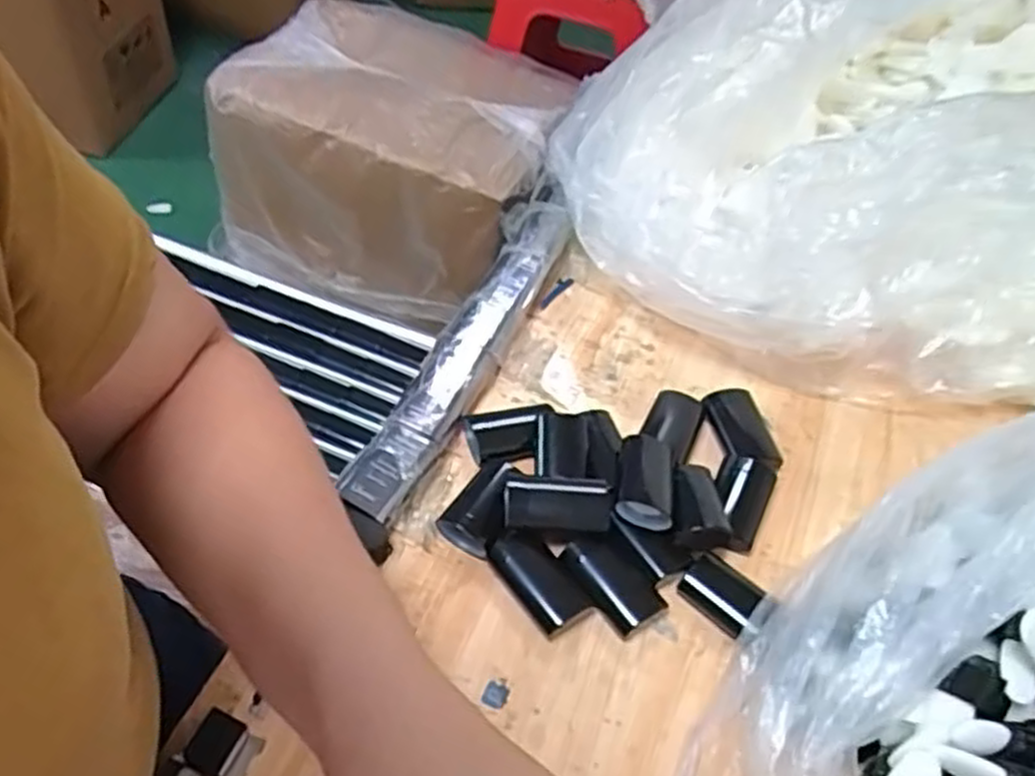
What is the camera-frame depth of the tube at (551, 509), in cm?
46.1
